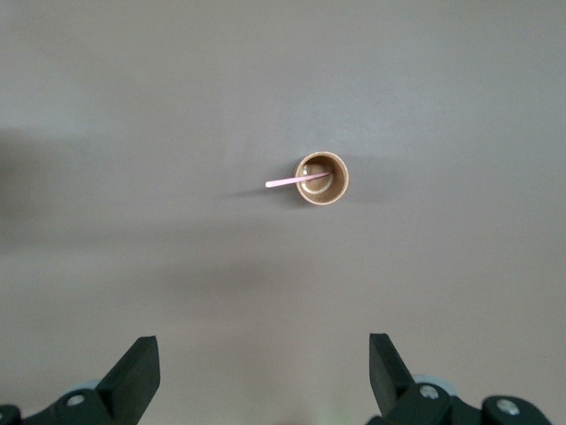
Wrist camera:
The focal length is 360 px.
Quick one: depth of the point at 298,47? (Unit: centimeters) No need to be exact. 63 centimeters
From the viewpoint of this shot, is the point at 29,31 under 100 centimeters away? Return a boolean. true
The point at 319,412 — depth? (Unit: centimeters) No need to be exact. 73 centimeters
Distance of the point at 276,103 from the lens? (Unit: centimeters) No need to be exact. 65 centimeters
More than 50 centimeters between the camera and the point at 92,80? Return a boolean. true
